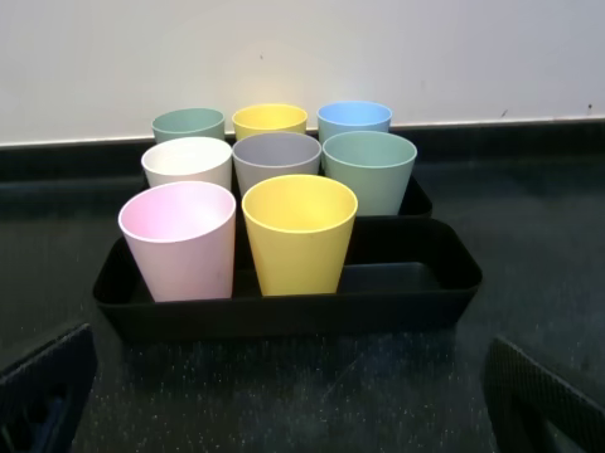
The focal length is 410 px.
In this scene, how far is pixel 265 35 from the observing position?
426 millimetres

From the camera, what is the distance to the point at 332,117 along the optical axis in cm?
42.3

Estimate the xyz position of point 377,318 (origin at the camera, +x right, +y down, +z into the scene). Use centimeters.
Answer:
(4.9, 6.1, 27.5)

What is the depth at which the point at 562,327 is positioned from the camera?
0.30 m

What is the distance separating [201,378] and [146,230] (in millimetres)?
108

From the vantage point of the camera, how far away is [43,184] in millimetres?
477

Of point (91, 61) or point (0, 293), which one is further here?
point (91, 61)

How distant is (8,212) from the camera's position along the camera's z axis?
1.402ft

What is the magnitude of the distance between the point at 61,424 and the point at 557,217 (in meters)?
0.45

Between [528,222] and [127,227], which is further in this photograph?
[528,222]

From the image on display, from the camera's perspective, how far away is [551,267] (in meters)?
0.35

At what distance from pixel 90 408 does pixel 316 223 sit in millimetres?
192

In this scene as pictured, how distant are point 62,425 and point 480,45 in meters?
0.49

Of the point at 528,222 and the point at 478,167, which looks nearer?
the point at 528,222

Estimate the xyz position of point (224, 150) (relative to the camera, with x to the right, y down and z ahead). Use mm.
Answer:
(-69, -67, 357)

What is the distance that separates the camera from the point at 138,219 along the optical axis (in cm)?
27.5

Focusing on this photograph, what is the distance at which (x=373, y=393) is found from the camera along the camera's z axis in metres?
0.25
